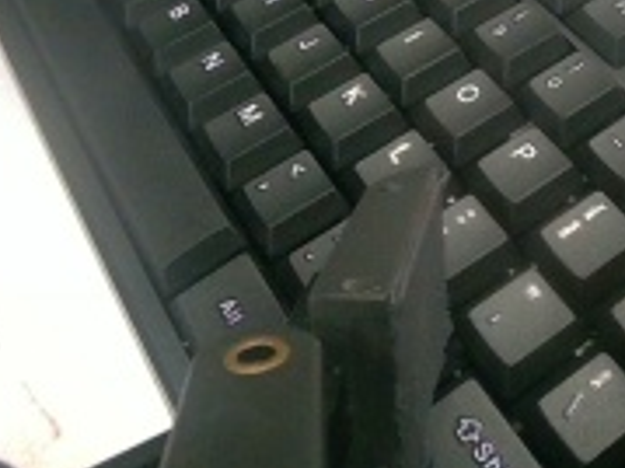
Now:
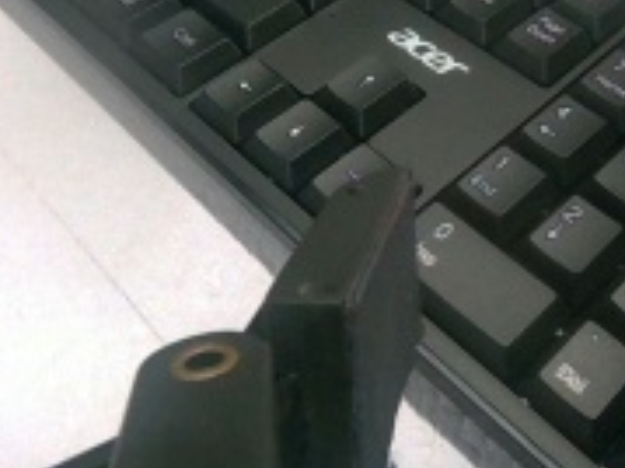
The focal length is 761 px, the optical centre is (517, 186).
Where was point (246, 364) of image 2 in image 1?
on the gripper
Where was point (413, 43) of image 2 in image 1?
out of view
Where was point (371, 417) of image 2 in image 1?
on the gripper
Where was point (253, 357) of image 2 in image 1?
on the gripper
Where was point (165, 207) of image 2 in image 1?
out of view
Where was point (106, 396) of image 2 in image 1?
out of view
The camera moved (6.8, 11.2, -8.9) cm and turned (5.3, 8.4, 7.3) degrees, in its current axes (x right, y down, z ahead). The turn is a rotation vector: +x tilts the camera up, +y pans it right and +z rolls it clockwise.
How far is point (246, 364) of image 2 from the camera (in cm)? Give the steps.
In image 1: it moves with the camera, so can't triangulate
Depth ≈ 6.7 cm
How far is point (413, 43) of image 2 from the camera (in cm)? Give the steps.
In image 1: out of view, so can't triangulate
Depth ≈ 18.0 cm
